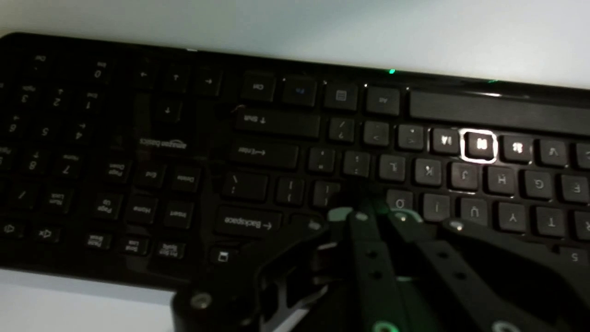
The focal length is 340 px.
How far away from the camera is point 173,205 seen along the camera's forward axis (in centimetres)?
17.5

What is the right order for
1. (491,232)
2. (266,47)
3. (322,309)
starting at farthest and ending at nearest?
(266,47), (491,232), (322,309)

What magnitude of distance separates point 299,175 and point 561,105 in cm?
15.3

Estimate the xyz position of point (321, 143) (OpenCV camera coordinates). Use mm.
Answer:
(13, -13, 186)

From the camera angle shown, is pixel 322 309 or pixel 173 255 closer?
pixel 322 309

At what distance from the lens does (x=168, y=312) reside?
7.9cm

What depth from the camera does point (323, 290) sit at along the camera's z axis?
0.405 ft

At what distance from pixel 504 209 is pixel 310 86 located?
0.12 meters

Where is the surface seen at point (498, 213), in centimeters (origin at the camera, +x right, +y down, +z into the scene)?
(10.2, 2.3, 17.1)

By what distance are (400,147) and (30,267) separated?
0.655ft

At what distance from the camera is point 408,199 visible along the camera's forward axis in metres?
0.17

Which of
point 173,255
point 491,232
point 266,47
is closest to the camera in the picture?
point 491,232

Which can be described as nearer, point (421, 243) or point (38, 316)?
point (421, 243)

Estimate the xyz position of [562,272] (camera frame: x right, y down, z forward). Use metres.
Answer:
(0.075, 0.030, 0.095)

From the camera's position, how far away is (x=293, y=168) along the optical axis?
180mm

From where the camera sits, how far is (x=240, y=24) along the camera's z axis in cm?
22.1

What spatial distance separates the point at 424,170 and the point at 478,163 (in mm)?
30

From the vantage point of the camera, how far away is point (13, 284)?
184 mm

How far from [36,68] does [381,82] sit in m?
0.20

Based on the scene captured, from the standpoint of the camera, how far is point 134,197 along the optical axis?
0.578 ft

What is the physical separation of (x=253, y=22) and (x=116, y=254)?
0.16 m

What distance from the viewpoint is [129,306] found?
0.18 metres

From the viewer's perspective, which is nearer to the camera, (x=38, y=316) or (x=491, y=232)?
(x=491, y=232)
